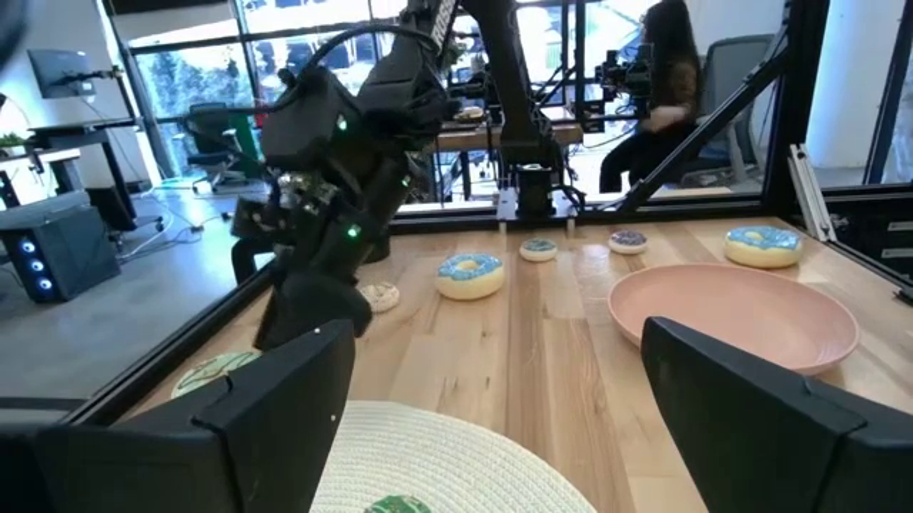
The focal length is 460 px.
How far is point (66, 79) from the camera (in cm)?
356.5
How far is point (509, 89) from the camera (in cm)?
61.8
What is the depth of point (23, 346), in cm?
236.3
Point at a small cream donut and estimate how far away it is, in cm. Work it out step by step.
Pixel: (471, 272)
Edge pixels: (437, 277), (504, 277)
Span in pixels = 504 - 437 = 67 px
True span ~ 7.8 cm
Distance = focal length * true span / span in pixels = 460 * 7.8 / 67 = 53.6 cm
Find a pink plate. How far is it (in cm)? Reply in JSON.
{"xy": [749, 307], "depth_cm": 43.9}
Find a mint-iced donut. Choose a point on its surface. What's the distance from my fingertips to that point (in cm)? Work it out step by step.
Where the fingertips would meet: pixel (502, 342), depth ~ 11.0 cm
Mint-iced donut: pixel (537, 250), depth ~ 62.4 cm
Ahead = object depth - fingertip depth = 62.4 - 11.0 = 51.4 cm
Right of the fingertips ~ 9.4 cm
Down from the fingertips ~ -3.5 cm
Straight-line distance = sqrt(ahead**2 + right**2 + down**2) = sqrt(51.4**2 + 9.4**2 + (-3.5)**2) = 52.4 cm
